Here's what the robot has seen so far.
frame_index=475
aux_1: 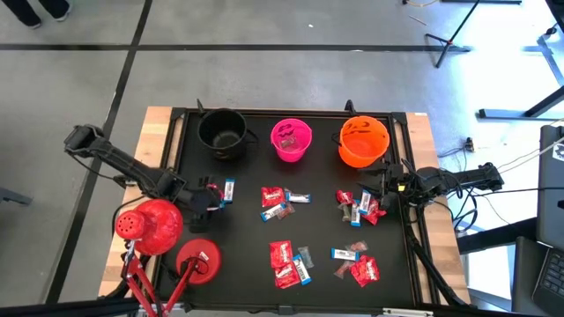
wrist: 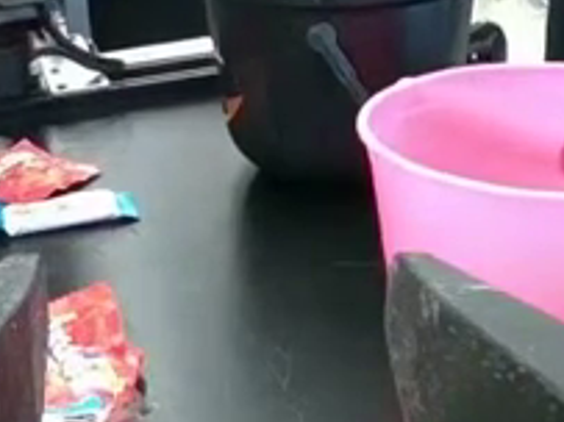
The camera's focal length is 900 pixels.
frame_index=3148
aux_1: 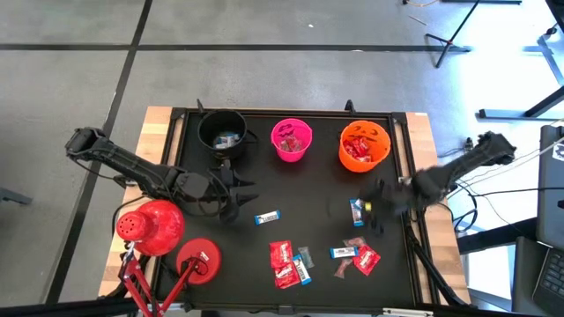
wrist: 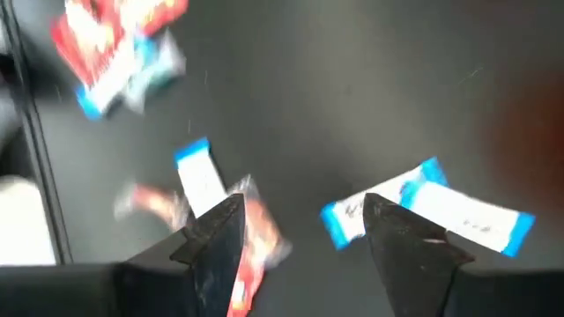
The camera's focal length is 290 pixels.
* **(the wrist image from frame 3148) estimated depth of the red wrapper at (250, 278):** 244 millimetres.
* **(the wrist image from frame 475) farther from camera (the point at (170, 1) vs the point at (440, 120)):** The point at (170, 1).
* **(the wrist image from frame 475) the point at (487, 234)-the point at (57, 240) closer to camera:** The point at (487, 234).
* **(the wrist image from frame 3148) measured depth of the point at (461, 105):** 225 millimetres.
